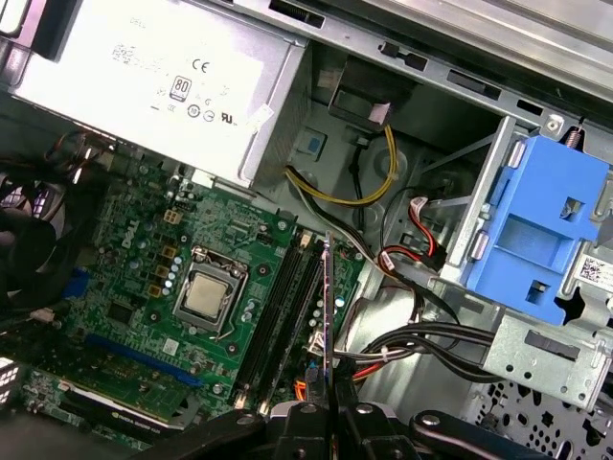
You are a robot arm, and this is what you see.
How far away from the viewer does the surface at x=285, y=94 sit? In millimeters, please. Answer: 190 mm
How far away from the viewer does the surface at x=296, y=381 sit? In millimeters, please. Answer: 313 mm
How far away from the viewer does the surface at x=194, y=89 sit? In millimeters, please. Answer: 191 mm
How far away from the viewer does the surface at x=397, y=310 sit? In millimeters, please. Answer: 350 mm
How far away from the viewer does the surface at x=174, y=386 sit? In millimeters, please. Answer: 308 mm
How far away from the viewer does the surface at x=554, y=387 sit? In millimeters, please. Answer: 189 mm
